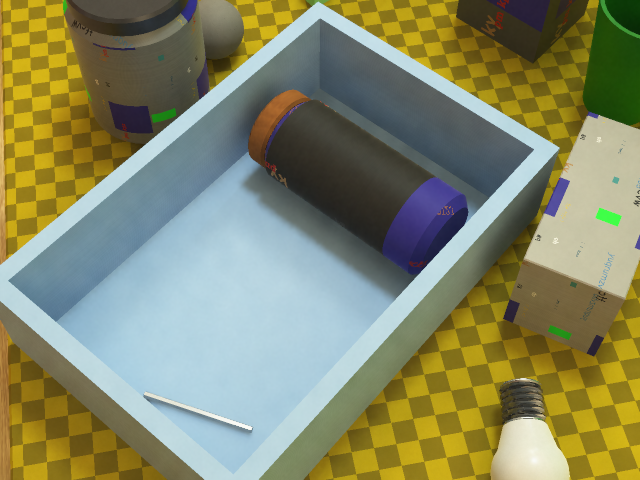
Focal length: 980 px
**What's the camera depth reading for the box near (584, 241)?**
57.9 centimetres.

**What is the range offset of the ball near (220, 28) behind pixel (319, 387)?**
19.5 centimetres.

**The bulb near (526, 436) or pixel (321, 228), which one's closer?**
The bulb near (526, 436).

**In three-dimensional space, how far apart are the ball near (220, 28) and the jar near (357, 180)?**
18.4 centimetres.

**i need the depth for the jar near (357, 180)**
62.0 centimetres.

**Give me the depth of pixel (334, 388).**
52.7 centimetres.

